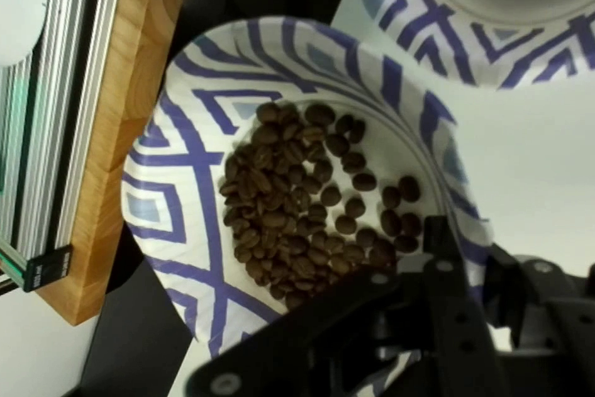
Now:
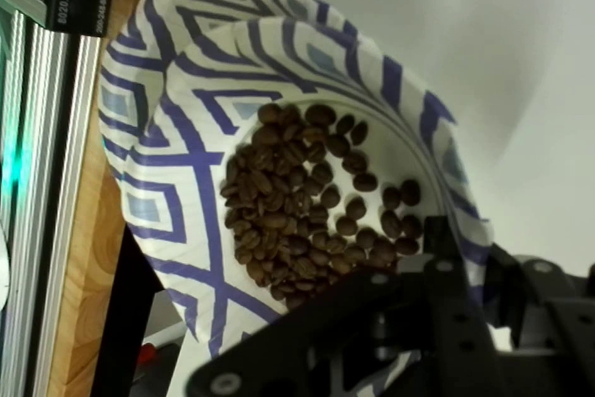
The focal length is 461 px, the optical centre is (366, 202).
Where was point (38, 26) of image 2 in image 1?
out of view
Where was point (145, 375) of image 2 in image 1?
hidden
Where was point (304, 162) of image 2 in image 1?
moved
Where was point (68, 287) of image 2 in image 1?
[121, 30]
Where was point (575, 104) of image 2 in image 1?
out of view
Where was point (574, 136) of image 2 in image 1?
out of view
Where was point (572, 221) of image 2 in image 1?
out of view
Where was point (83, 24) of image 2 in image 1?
out of view
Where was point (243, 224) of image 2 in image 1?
moved
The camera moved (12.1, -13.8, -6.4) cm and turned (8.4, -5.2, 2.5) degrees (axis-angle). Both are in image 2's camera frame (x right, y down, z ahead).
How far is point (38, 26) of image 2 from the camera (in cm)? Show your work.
In image 1: out of view, so can't triangulate
Depth by eye ≈ 30.4 cm
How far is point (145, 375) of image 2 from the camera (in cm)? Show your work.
In image 1: hidden, so can't triangulate
Depth by eye ≈ 70.4 cm
